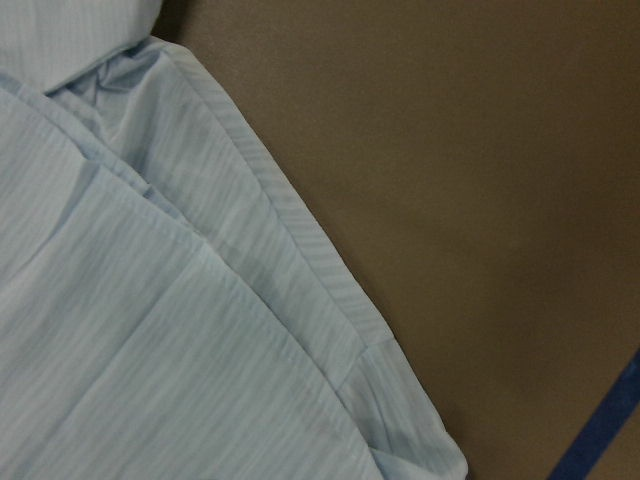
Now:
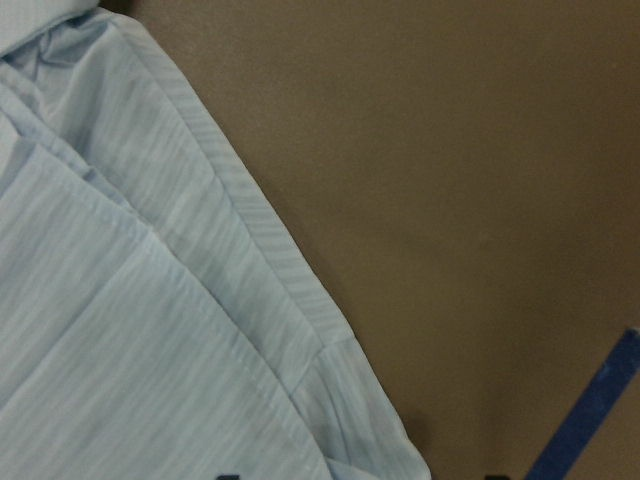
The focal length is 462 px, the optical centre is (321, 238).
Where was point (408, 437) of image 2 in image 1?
[446, 430]
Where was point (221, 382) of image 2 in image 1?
[273, 379]
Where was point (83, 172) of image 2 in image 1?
[143, 190]
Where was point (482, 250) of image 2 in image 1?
[513, 256]
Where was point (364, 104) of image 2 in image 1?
[399, 120]
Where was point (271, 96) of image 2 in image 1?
[311, 115]
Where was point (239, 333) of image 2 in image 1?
[288, 335]
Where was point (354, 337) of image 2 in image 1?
[394, 338]
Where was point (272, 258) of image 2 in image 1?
[316, 266]
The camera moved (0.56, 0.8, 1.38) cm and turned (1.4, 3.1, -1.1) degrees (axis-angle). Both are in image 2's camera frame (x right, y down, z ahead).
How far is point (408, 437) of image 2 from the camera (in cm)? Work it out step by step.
Same point in image 1: (446, 430)
Lens distortion: small
Without the rotation = (446, 430) rotated by (-1.4, -3.1, 1.1) degrees = (417, 443)
Parallax in x = 417 − 408 = 9 px, too small to triangulate
Estimated depth ≈ 15.5 cm
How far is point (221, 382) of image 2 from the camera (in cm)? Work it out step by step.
Same point in image 1: (273, 379)
Lens distortion: small
Without the rotation = (273, 379) rotated by (-1.4, -3.1, 1.1) degrees = (244, 391)
Parallax in x = 244 − 221 = 23 px
Pixels from centre = 244 − 321 = -77 px
Depth = (focal length × move right − pixels from centre × move ahead) / parallax = (462 × 0.56 − (-77) × 1.38) / 23 = (258.72 − (-106.26)) / 23 = 364.98 / 23 = 15.9 cm
